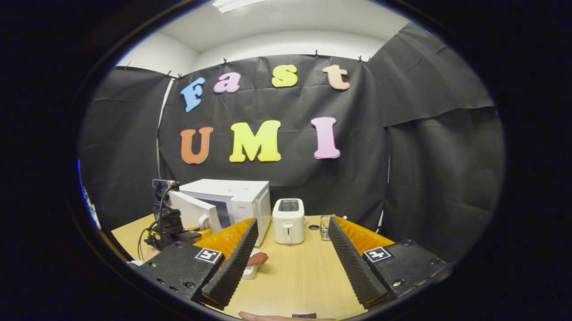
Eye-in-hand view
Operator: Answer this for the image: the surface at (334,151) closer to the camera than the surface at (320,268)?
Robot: No
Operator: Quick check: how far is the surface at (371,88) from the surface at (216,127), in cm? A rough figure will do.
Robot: About 119 cm
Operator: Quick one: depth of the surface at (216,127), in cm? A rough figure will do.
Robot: About 92 cm
